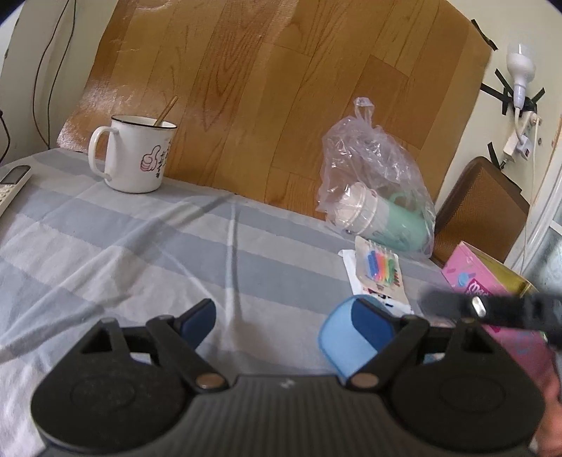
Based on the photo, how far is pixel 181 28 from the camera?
31.9 cm

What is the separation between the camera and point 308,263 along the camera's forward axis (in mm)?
280

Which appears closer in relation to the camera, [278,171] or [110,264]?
[110,264]

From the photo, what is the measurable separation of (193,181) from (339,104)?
28.3cm

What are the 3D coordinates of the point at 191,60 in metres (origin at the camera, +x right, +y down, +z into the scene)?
(-0.166, -0.309, 0.352)

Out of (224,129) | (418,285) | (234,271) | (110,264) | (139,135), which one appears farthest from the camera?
(224,129)

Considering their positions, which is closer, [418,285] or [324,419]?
[324,419]

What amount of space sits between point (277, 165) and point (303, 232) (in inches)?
6.04

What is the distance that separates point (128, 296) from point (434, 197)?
22.44 inches

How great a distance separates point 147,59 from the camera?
1.114 ft

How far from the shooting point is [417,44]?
0.334m

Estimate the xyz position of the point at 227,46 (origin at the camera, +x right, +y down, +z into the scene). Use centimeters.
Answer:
(-10.1, -32.5, 34.4)

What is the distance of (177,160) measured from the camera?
16.15 inches

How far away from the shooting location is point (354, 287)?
0.257 m

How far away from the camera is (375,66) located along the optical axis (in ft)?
1.190

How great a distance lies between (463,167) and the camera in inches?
18.51

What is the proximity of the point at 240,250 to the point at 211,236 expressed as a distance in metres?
0.032

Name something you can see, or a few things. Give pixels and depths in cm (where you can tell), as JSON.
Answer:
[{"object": "wood-pattern board", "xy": [281, 88], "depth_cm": 38.5}, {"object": "light blue soft pouch", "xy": [339, 343]}, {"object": "striped grey cloth", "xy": [140, 239], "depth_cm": 20.3}, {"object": "white enamel mug", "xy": [136, 156], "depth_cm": 25.7}, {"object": "pink box", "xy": [491, 292]}]
